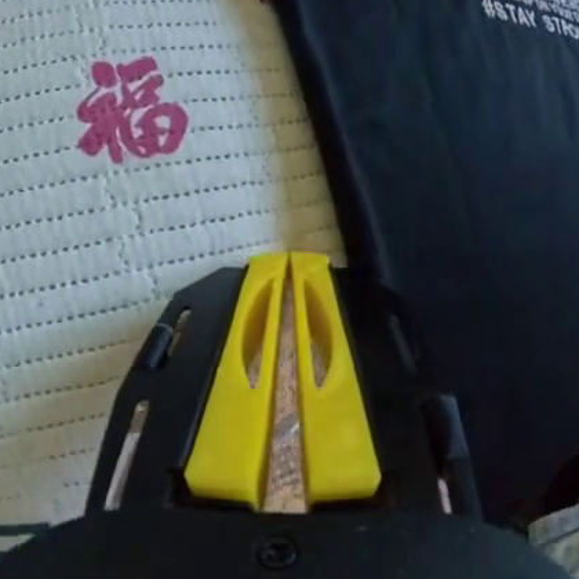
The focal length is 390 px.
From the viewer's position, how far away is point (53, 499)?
0.408ft

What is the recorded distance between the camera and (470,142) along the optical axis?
0.193 metres

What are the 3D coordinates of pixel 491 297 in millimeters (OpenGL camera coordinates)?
(113, -6, -200)

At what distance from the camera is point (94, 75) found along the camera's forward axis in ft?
0.419

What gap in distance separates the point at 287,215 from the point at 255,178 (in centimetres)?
2.1

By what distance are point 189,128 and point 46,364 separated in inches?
4.22

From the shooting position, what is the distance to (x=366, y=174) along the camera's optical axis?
16.8 centimetres

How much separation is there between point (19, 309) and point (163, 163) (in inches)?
3.08

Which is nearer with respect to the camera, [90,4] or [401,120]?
[90,4]

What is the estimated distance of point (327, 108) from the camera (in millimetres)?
160

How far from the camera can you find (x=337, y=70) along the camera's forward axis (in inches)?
6.39

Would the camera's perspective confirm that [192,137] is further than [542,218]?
No

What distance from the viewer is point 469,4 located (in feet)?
0.645

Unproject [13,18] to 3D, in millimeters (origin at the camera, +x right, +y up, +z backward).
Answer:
(-118, 110, -112)

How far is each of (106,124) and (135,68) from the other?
0.089ft

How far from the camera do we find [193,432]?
73 millimetres

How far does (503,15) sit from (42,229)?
0.316 m

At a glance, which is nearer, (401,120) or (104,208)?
(104,208)

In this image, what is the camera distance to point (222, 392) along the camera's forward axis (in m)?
0.080

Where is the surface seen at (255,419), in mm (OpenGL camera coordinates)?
(-7, -26, -75)

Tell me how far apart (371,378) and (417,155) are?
0.138 metres
